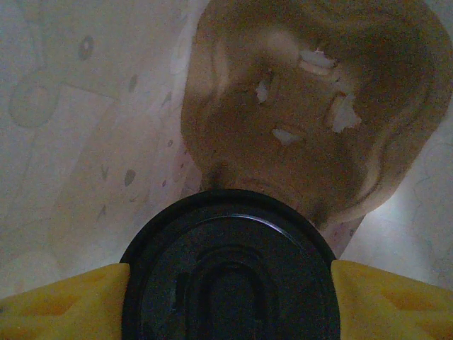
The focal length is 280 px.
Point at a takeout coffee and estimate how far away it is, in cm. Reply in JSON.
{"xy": [231, 241], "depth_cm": 9.2}
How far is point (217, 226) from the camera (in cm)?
9.3
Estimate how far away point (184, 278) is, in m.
0.087
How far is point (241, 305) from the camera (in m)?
0.084
